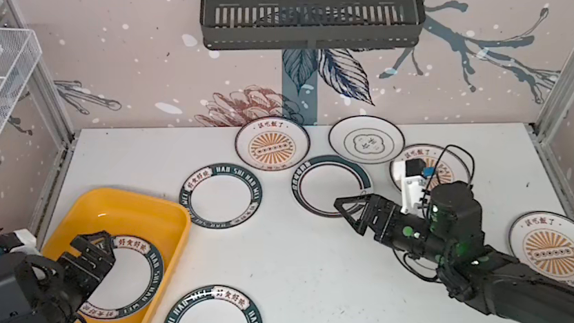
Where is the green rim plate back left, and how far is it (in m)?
(216, 195), 1.103 m
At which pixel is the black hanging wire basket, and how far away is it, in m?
(245, 12), 1.076 m
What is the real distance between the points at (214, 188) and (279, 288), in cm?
28.6
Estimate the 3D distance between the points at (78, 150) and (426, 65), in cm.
83.9
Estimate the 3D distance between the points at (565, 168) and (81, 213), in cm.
109.8
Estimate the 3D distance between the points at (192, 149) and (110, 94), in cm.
23.2
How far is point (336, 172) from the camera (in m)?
1.14
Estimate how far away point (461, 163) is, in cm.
114.4
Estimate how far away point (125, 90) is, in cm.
117.9
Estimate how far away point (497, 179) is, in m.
1.13
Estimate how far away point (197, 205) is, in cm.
107.8
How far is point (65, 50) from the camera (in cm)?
108.2
